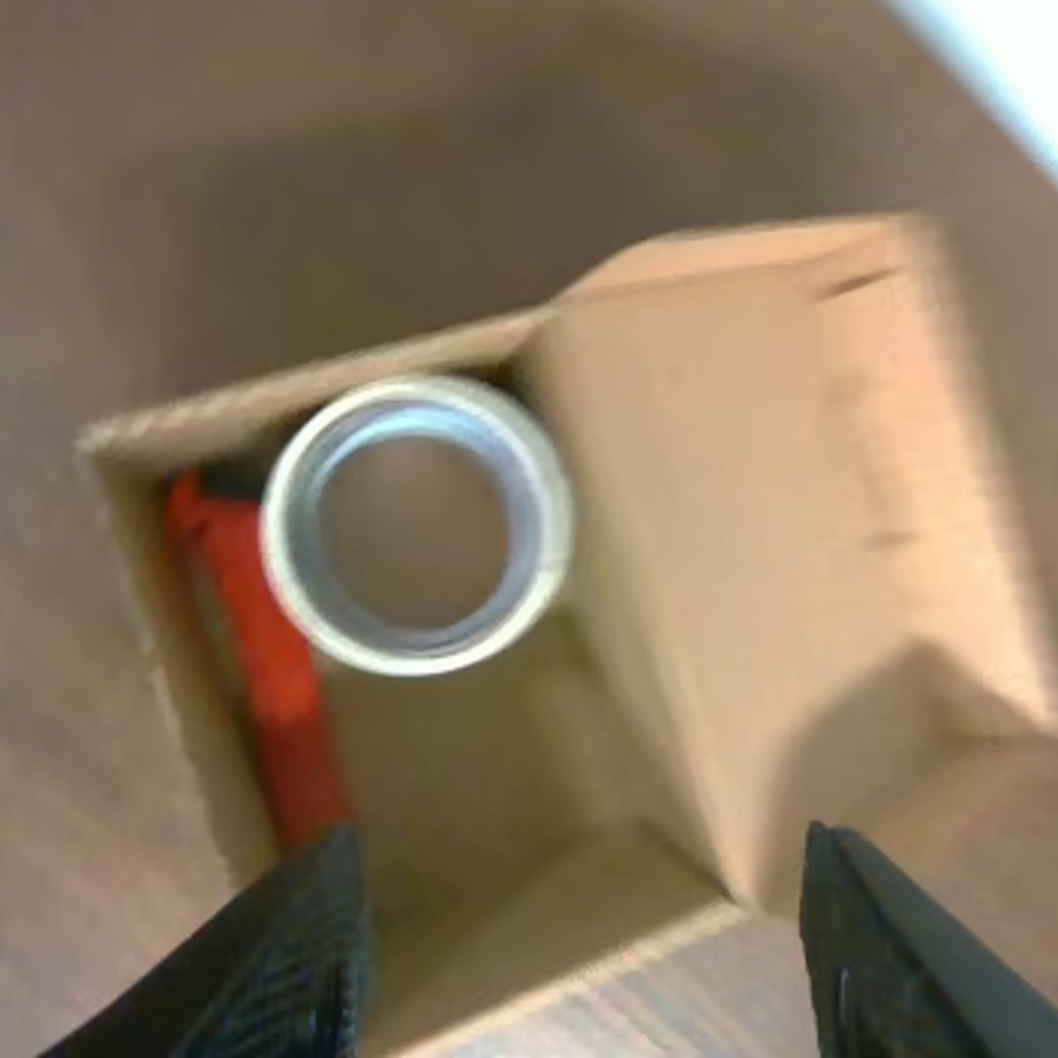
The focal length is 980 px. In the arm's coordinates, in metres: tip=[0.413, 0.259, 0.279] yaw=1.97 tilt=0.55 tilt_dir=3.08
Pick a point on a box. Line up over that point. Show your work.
Box: pixel (782, 671)
Going straight down, the gripper lands at: (410, 669)
Offset right in the image ≈ 0.119 m
Offset up in the image ≈ -0.003 m
Image right, in the arm's axes = (cos(yaw), sin(yaw)) = (cos(1.97), sin(1.97)) = (-0.389, 0.921)
Image up, in the arm's axes = (-sin(yaw), cos(yaw)) = (-0.921, -0.389)
Move = offset right × image right + offset up × image up = 0.119 × (-0.389, 0.921) + (-0.003) × (-0.921, -0.389) = (-0.044, 0.111) m
Goal = tip + move = (0.413, 0.259) + (-0.044, 0.111) = (0.369, 0.370) m
Length of the move = √((-0.044)² + 0.111²) = 0.119 m
Lined up to begin with (within 0.02 m)? 0.119 ≥ 0.02, so no
